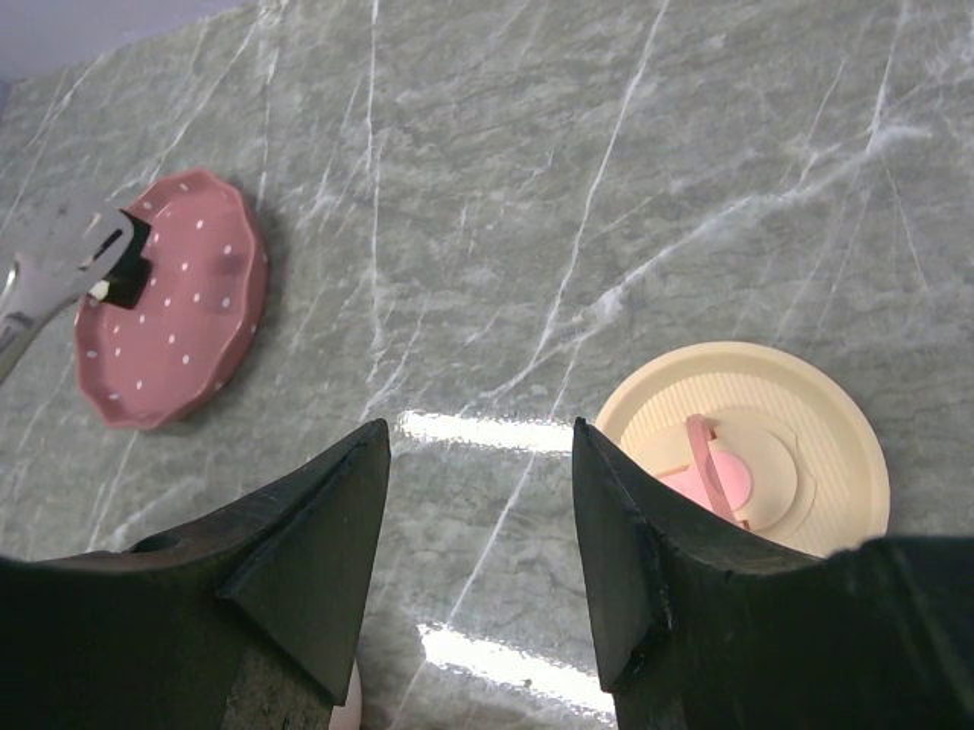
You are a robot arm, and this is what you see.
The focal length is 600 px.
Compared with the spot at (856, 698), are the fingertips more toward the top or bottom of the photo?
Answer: top
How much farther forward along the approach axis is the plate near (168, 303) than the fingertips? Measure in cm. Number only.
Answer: 23.2
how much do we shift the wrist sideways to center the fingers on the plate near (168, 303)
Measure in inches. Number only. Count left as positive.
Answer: 9.5
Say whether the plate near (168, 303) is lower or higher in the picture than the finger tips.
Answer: higher
